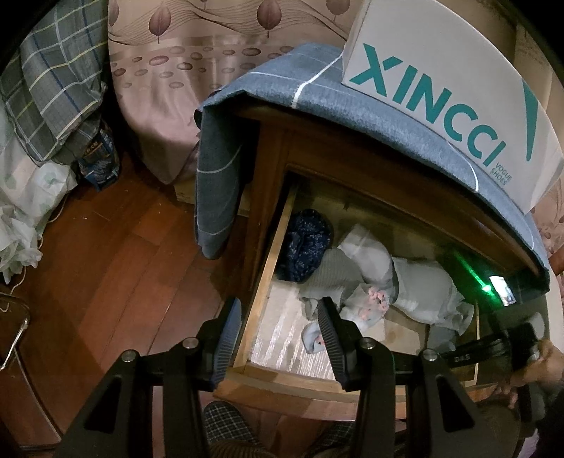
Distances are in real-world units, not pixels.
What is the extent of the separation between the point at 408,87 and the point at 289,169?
0.14 m

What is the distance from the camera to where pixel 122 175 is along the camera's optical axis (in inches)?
25.10

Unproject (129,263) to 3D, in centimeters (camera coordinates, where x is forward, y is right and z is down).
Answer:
(49.5, -41.0, 5.9)

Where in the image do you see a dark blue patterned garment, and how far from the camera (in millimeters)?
[306, 242], 275 millimeters

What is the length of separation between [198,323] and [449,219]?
517 millimetres

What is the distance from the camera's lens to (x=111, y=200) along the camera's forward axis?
580 millimetres

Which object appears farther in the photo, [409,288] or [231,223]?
[231,223]

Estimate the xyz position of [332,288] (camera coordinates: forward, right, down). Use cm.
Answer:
(25.3, 6.5, 5.5)

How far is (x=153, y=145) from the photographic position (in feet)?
1.55

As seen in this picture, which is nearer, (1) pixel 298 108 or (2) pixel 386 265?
(1) pixel 298 108

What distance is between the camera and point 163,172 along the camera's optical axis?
54.2 cm

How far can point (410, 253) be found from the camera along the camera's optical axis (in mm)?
349

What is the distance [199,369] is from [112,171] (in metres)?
0.84

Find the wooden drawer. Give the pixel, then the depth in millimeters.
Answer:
(262,278), 212 millimeters

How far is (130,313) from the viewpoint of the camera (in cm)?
43.5

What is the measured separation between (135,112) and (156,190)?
28.5 cm

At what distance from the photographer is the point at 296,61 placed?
14.9 cm

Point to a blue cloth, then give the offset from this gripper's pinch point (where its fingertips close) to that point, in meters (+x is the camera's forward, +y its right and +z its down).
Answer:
(219, 183), offset (0.064, -0.056, -0.090)

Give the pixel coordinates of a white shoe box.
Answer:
[440,88]

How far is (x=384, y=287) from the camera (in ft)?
0.87

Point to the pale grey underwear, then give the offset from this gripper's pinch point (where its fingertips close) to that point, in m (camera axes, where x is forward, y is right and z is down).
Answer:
(427, 292), offset (0.111, 0.205, 0.035)

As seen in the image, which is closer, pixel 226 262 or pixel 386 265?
pixel 386 265
